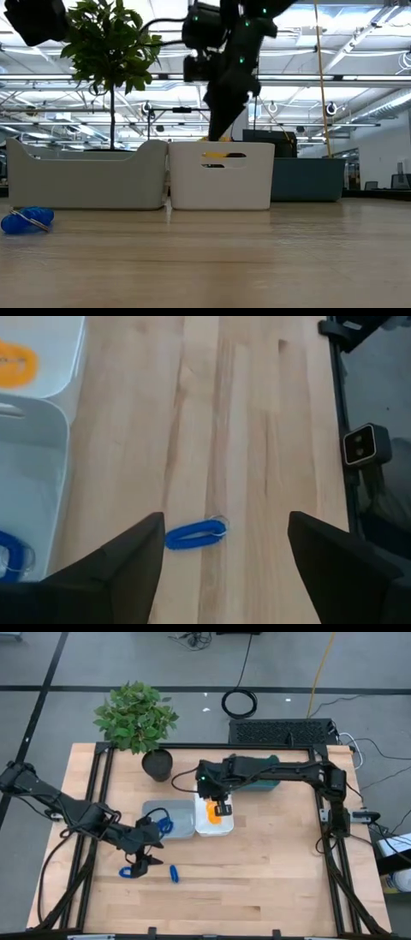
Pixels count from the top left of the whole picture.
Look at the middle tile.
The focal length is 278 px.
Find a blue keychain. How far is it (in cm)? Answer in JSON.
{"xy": [196, 533], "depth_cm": 28.1}
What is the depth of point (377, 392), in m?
1.738
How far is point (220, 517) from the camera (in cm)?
29.8
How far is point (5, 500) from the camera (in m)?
0.245
